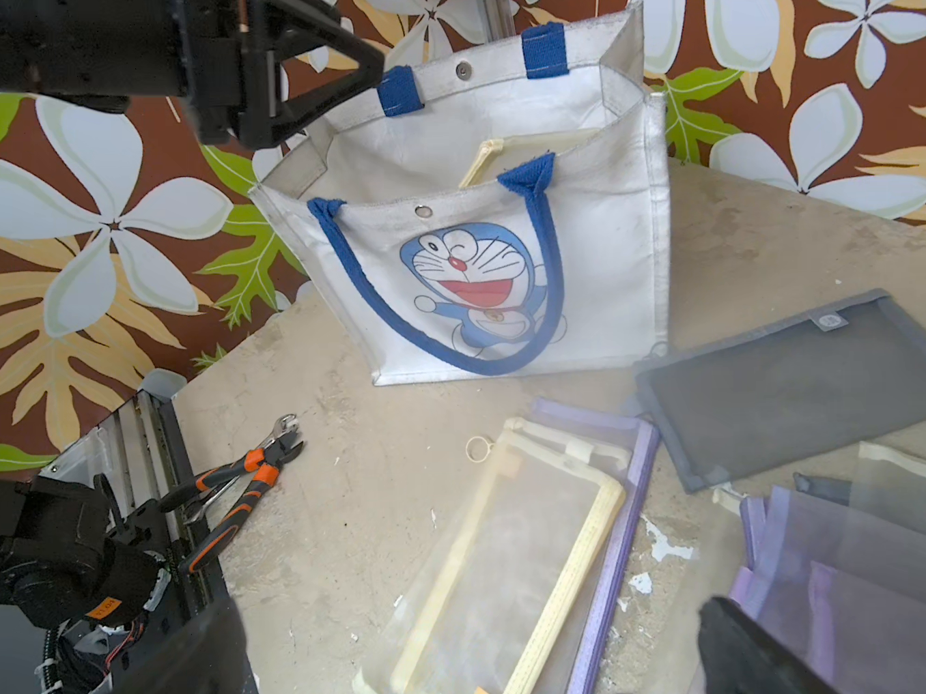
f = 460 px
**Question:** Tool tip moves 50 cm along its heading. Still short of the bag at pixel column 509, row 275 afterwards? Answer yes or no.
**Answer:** no

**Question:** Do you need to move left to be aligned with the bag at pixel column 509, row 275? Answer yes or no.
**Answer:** no

